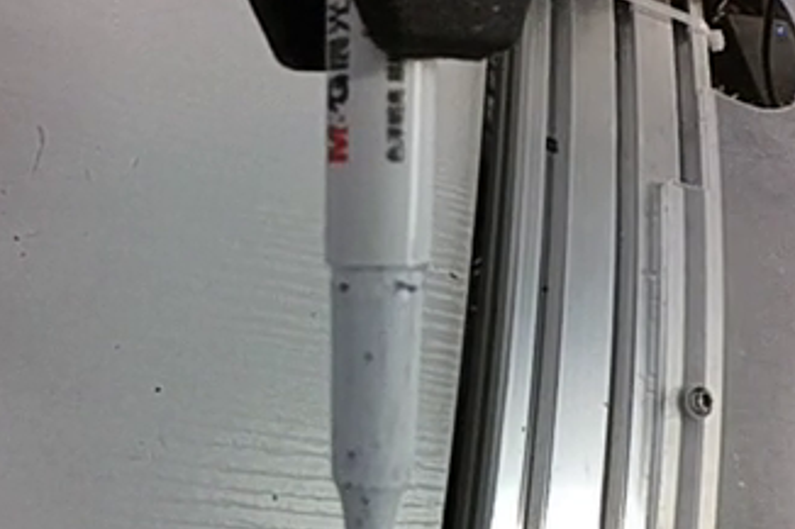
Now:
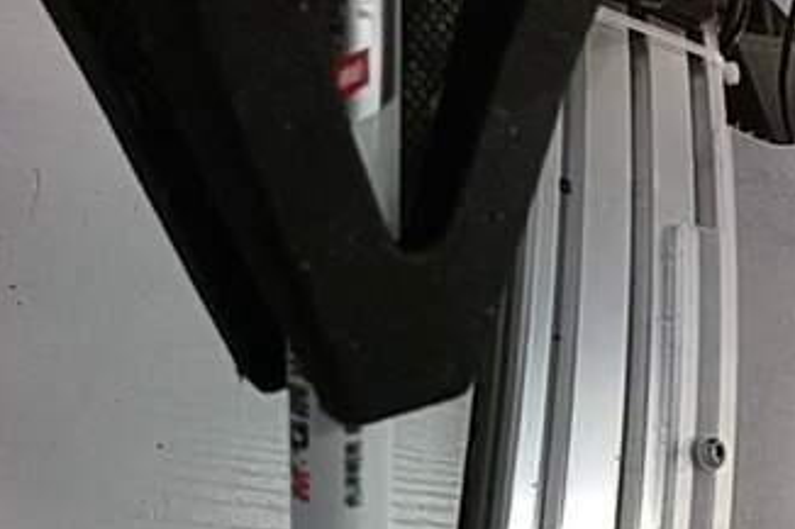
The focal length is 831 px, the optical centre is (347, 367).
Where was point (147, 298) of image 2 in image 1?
[146, 248]
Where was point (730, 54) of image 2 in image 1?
[715, 22]
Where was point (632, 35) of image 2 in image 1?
[618, 3]
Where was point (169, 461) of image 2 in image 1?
[167, 404]
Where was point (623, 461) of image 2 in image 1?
[611, 409]
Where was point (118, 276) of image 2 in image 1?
[118, 228]
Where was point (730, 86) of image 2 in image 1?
[715, 52]
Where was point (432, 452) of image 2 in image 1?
[424, 398]
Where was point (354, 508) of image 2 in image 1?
moved
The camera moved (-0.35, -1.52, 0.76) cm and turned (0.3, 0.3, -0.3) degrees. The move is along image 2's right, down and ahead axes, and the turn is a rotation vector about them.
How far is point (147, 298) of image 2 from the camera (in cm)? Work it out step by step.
In image 1: (146, 248)
Lens distortion: small
Corrected for the turn = (146, 248) rotated by (-0.3, -0.3, 0.3) degrees = (142, 251)
Parallax in y = 251 - 298 = -47 px
Pixels from centre = 251 - 367 = -116 px
Depth = (focal length · move down - pixels from centre · move ahead) / parallax = (831 · (-1.52) - (-116) · 0.76) / (-47) = (-1263.12 - (-88.16)) / (-47) = -1174.96 / (-47) = 25.0 cm
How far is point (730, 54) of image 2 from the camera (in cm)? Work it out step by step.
In image 1: (715, 22)
Lens distortion: too large to triangulate
Depth by eye ≈ 32.1 cm
